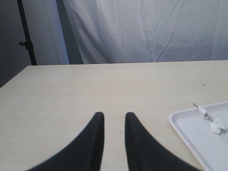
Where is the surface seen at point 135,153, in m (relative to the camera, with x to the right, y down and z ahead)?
(0.009, 0.033, 0.076)

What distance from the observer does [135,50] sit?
32.18 inches

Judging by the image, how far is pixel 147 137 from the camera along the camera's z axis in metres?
0.084

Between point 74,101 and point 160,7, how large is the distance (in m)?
0.521

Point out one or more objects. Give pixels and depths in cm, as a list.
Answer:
- dark pole (26, 35): 73.5 cm

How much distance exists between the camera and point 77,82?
567mm

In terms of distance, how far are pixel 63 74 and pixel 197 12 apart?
0.581 meters

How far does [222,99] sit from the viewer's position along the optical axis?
448mm

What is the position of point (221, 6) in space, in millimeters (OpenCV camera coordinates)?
(423, -277, 696)

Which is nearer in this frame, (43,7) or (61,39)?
(43,7)

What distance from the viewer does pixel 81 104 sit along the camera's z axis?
0.458m

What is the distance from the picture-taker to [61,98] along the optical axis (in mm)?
491

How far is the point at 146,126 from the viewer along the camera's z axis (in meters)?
0.376

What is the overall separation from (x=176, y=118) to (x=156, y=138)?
7.6 cm

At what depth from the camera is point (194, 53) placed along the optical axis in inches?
31.24

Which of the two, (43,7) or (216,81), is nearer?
(216,81)

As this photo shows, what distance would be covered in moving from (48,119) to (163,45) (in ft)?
1.923

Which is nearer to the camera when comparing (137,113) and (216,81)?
(137,113)
